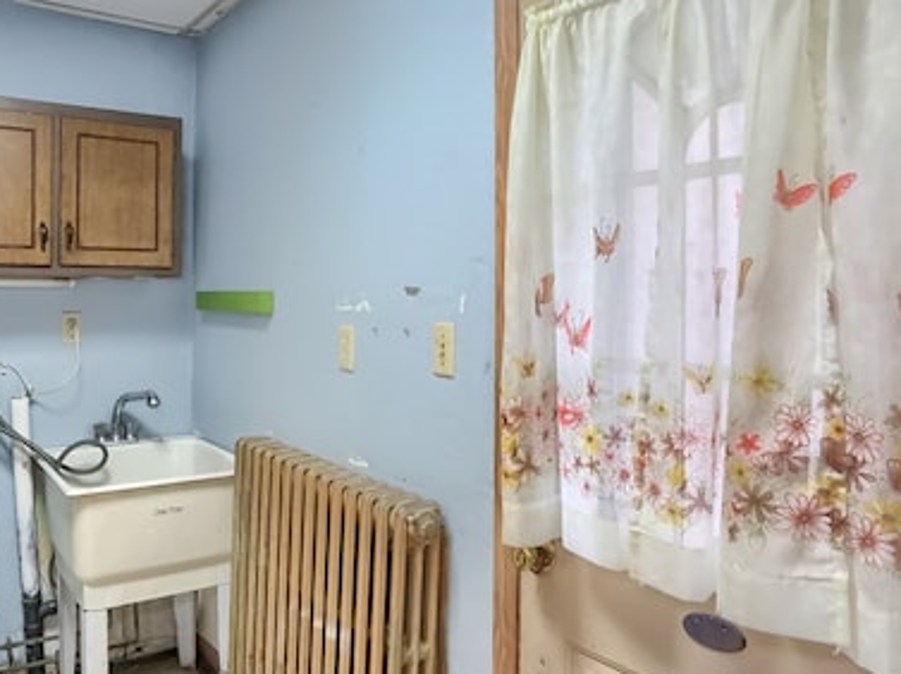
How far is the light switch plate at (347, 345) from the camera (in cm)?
200.2
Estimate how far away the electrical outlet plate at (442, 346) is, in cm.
166.1
